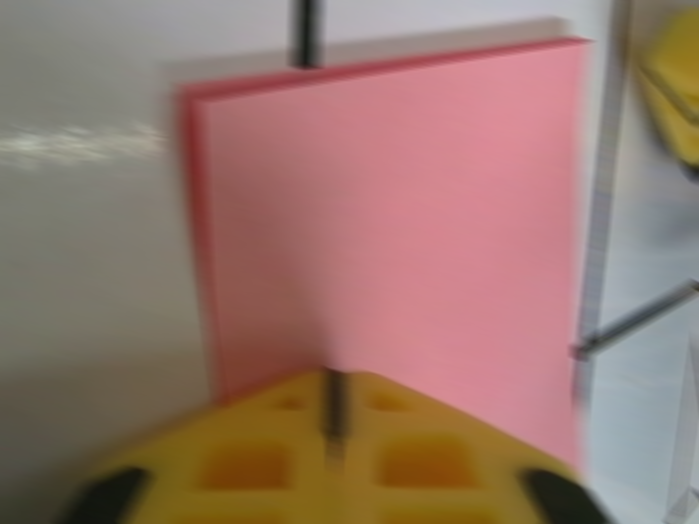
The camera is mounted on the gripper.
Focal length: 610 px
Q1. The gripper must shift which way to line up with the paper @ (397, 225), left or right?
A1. right

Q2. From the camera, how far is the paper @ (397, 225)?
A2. 4.0 inches

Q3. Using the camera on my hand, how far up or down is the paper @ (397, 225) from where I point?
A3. up: 0.8 inches

